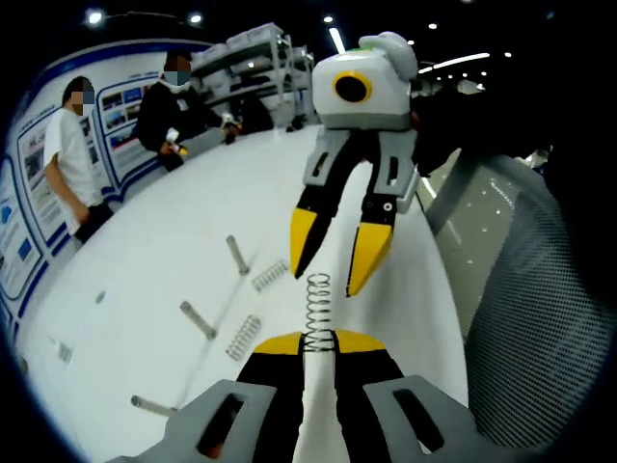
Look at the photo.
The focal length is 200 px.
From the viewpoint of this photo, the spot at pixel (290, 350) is 83 mm away.
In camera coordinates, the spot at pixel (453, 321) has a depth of 169 mm.
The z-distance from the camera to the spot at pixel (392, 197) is 125 mm.
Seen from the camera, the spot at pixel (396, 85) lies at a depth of 102 mm.
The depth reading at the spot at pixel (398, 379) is 54 mm.
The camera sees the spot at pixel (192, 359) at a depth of 166 mm.
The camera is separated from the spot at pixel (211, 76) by 2160 mm.
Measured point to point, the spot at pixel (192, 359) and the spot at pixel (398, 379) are 214 mm apart.
